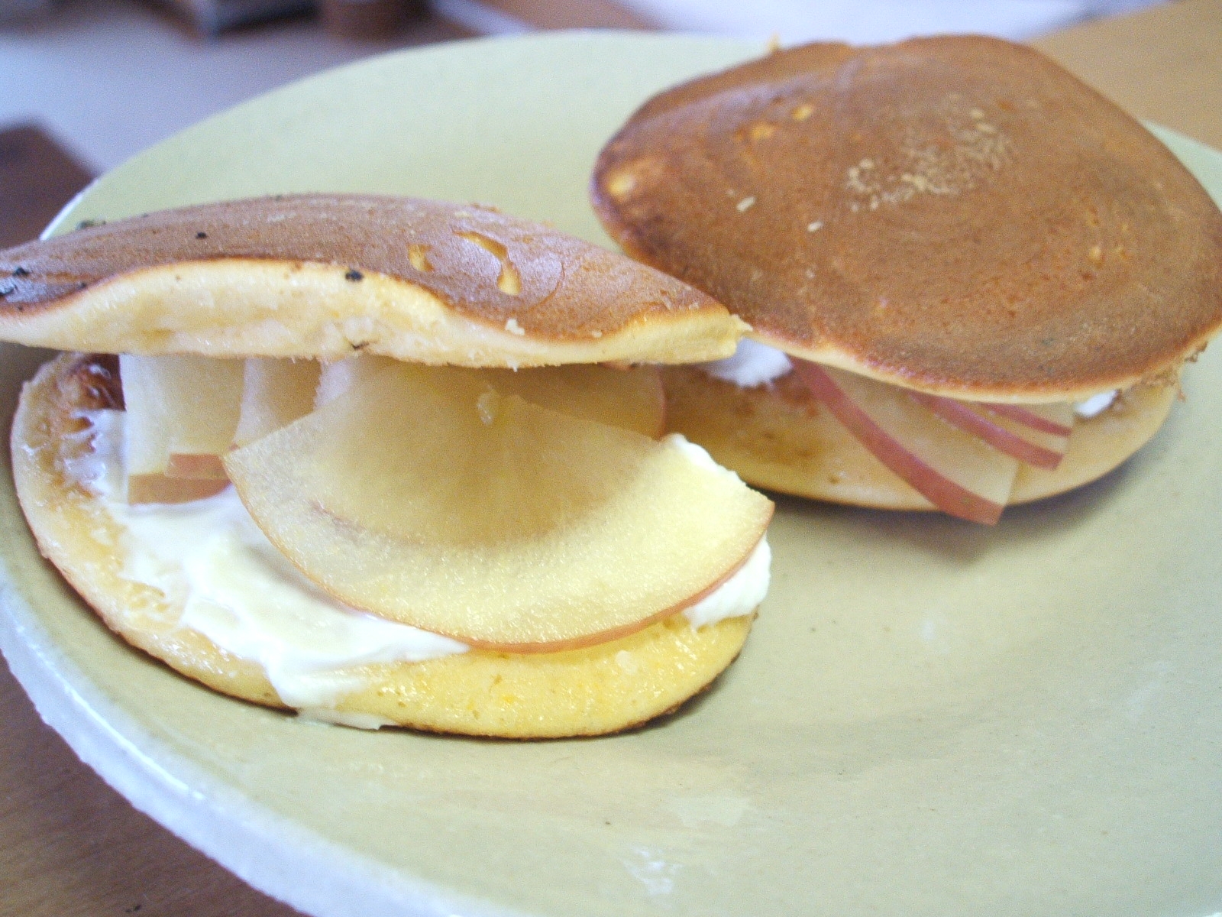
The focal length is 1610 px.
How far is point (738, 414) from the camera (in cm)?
24.3
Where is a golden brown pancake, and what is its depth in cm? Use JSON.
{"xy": [385, 690], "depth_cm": 18.2}
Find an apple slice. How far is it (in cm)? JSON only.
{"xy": [493, 513], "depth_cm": 19.2}
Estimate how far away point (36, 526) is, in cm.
19.0
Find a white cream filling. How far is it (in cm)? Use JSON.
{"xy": [282, 597], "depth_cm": 18.7}
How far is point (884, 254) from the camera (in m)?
0.22
